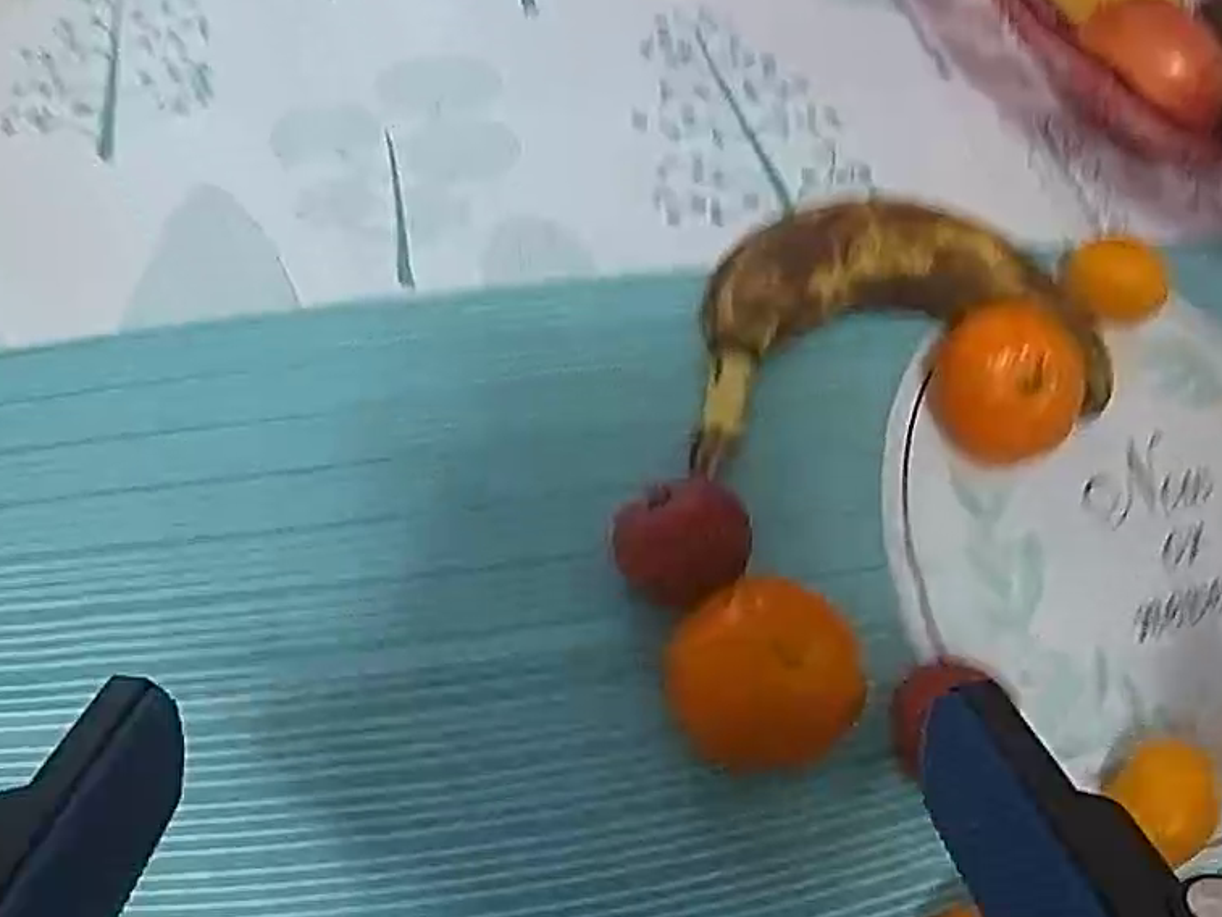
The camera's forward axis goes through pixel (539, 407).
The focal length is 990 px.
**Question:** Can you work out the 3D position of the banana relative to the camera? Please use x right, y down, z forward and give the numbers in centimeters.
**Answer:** (8.0, -4.5, 27.4)

